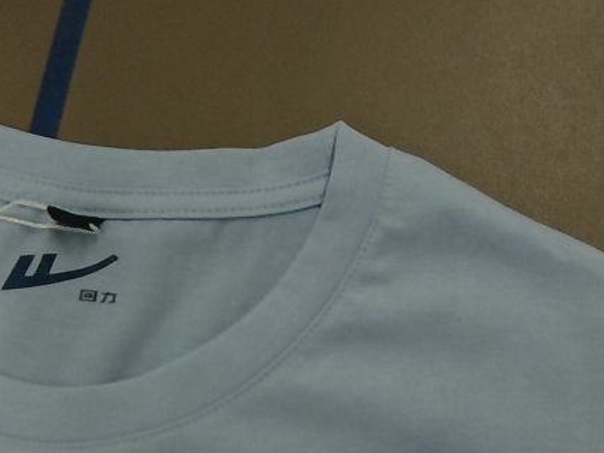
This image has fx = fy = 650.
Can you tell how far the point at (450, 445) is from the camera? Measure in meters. 0.189
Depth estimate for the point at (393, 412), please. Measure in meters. 0.192
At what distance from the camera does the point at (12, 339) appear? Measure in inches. 8.0
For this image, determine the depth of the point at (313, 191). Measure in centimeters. 21.3
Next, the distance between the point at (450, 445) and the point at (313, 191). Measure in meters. 0.089
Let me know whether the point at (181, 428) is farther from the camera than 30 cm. No.
